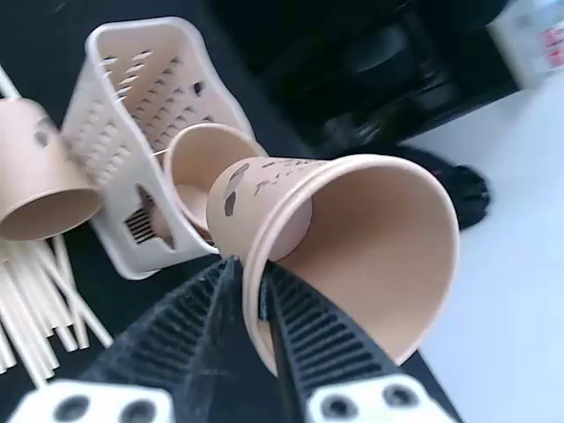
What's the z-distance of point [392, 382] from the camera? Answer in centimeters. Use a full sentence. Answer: Point [392, 382] has a depth from the camera of 8.2 cm.
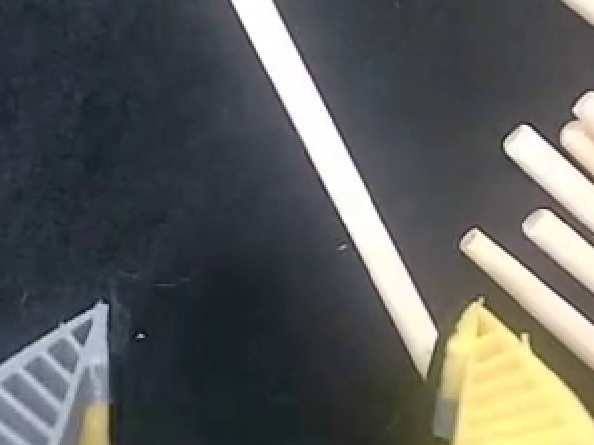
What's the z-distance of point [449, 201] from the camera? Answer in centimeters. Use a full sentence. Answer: Point [449, 201] has a depth from the camera of 14.9 cm.
